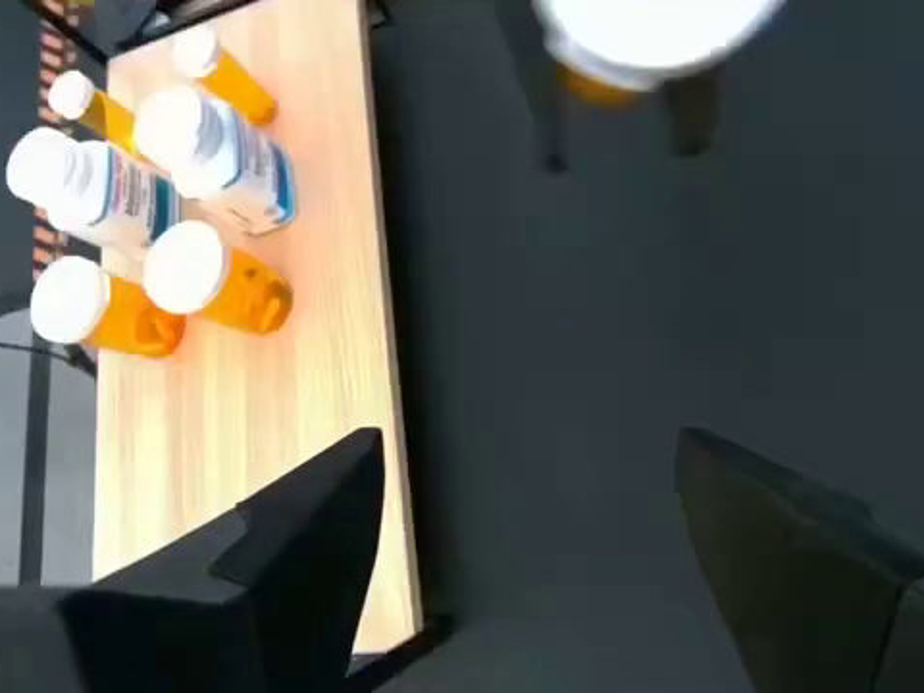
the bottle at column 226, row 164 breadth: 4.9 cm.
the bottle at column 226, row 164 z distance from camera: 30.8 cm.
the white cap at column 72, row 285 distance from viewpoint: 31.5 cm.
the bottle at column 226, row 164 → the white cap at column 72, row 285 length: 10.1 cm.
